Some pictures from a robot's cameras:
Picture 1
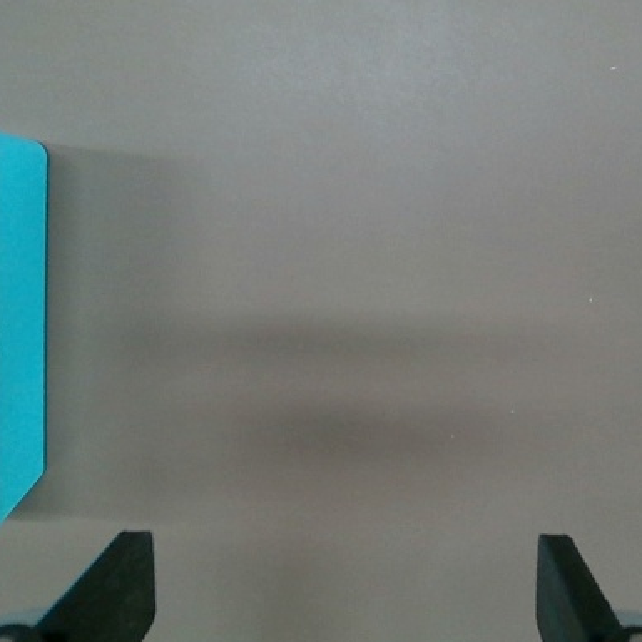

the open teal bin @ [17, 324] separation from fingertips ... 0.443 meters
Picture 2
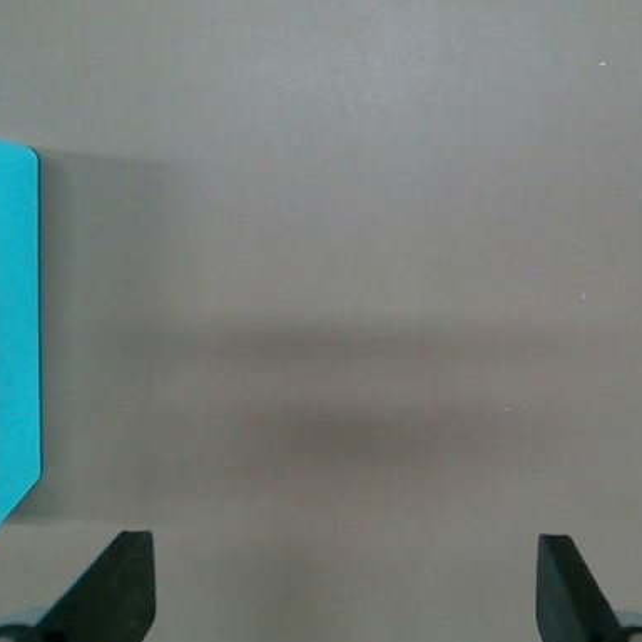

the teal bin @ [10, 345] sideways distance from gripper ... Left 0.288 meters
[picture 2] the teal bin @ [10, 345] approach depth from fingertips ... 0.342 meters
